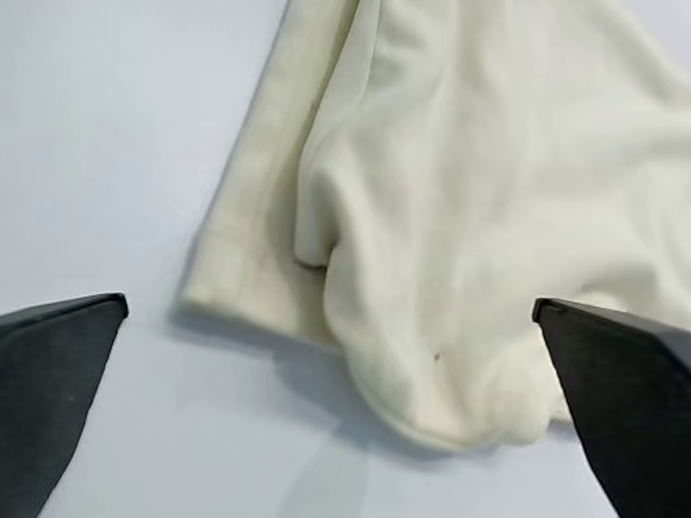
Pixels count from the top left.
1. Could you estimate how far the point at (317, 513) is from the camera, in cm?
12.1 centimetres
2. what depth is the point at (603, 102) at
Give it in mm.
232 millimetres
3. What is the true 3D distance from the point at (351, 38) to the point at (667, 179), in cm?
20.2 centimetres
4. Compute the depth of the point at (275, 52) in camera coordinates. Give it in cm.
14.3 centimetres
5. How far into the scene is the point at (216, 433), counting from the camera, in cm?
11.3 centimetres
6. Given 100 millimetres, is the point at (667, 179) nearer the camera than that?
no
